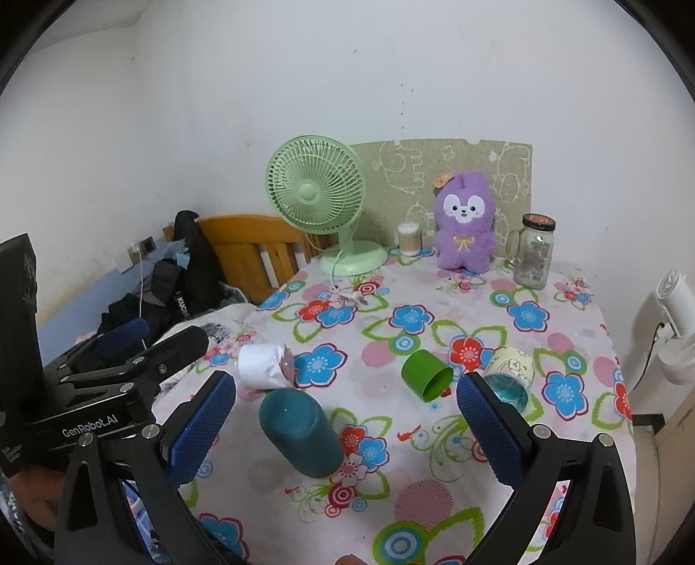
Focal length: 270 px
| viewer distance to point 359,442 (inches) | 11.2 |
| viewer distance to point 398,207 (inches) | 26.0 |
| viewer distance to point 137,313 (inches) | 35.1 |
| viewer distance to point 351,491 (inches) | 9.1 |
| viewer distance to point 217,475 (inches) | 10.0 |
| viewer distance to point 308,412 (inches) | 8.3 |
